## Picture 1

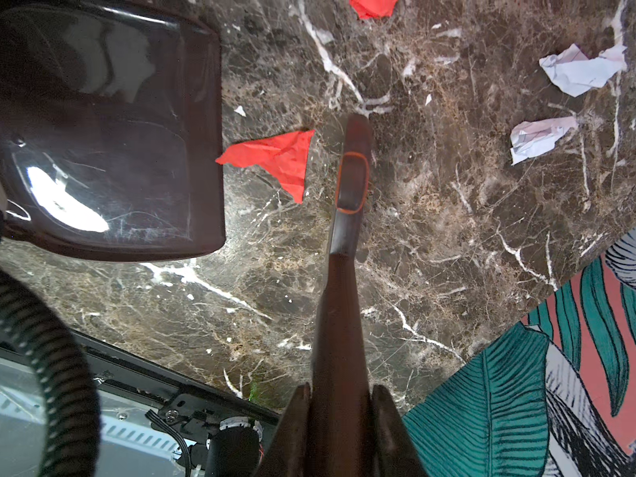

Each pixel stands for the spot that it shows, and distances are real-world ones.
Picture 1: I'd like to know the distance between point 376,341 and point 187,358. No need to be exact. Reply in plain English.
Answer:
231 millimeters or so.
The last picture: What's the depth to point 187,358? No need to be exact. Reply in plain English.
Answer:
That's 313 millimeters.
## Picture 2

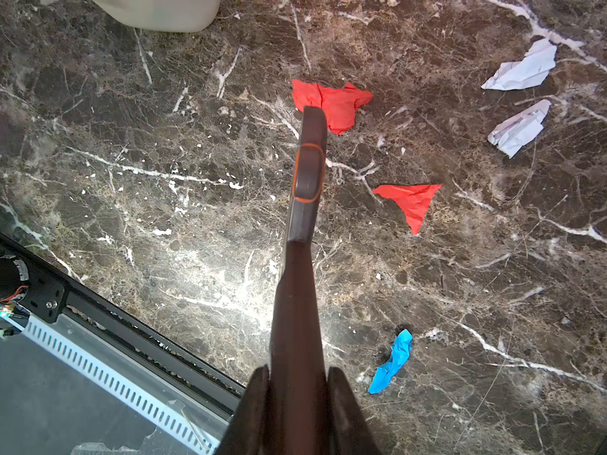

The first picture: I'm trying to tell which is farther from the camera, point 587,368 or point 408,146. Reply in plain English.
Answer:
It would be point 587,368.
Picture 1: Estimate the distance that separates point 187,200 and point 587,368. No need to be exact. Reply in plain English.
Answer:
564 millimeters
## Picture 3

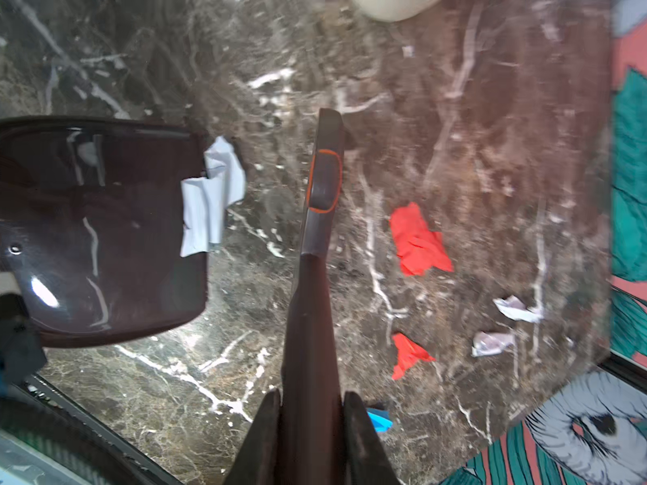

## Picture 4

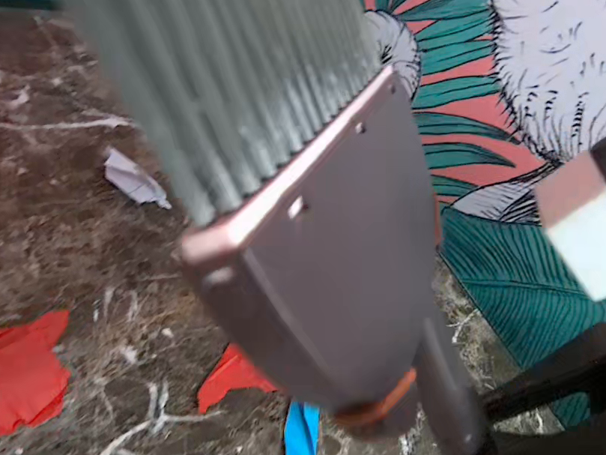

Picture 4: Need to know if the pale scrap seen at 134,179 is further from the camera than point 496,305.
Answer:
No
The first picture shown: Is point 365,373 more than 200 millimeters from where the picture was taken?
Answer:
No
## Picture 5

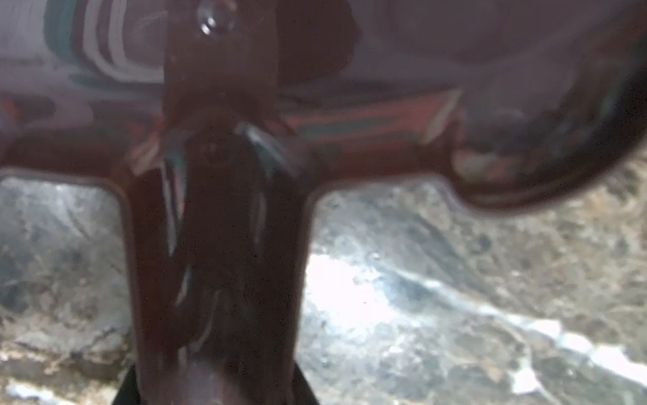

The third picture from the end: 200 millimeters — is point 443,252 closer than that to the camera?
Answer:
No
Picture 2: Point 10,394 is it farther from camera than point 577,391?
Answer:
Yes
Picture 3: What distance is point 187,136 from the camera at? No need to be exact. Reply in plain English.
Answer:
It's about 225 millimeters away.
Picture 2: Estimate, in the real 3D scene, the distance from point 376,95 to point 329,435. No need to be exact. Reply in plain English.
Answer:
Around 360 millimeters.
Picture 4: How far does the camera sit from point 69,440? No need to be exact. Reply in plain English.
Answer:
Roughly 346 millimeters from the viewpoint.
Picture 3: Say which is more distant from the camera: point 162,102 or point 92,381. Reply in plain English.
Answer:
Point 92,381, by depth.
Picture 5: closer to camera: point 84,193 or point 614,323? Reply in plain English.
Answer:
Point 84,193 is in front.
